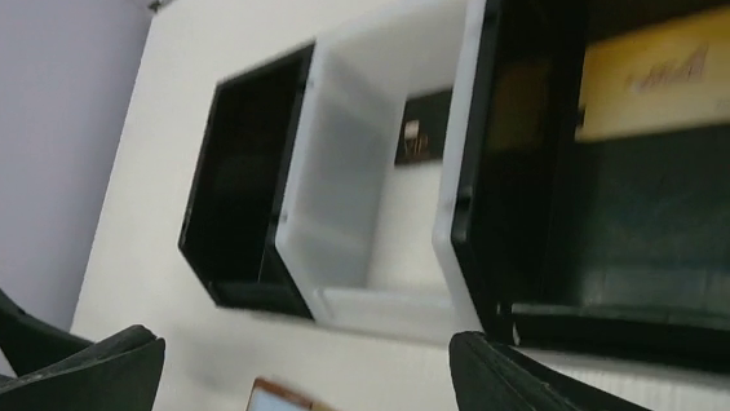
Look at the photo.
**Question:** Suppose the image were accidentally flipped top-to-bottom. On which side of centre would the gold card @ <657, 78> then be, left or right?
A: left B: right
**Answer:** B

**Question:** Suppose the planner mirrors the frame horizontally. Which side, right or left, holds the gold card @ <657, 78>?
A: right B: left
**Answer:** B

